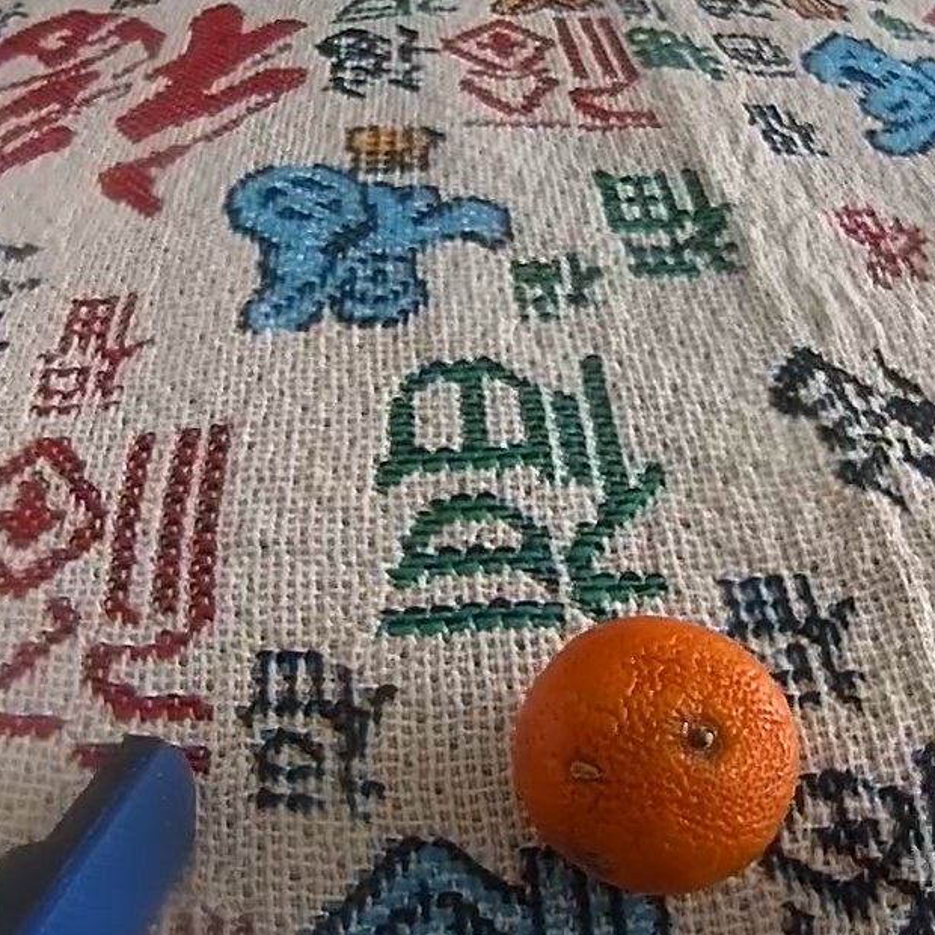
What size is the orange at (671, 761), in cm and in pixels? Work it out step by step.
Real span ≈ 3.2 cm
Endpoints: (529, 690), (783, 818)
Span in pixels = √((783 - 529)² + (818 - 690)²) = 284 px
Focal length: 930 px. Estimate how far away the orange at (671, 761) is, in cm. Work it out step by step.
Distance = focal length · real span / span in pixels = 930 · 3.2 / 284 = 10.5 cm
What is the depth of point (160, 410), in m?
0.150
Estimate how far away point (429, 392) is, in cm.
15.6
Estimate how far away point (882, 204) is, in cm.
20.3
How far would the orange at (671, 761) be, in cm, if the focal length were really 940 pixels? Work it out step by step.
Distance = focal length · real span / span in pixels = 940 · 3.2 / 284 = 10.6 cm
